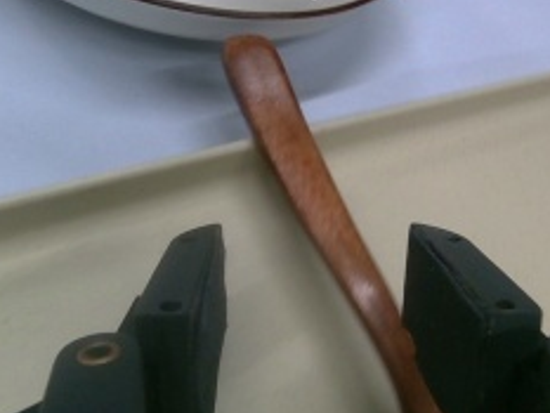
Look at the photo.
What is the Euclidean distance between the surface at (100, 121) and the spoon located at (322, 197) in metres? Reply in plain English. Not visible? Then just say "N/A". The spoon located at (322, 197) lies at a distance from the surface at (100, 121) of about 0.075m.
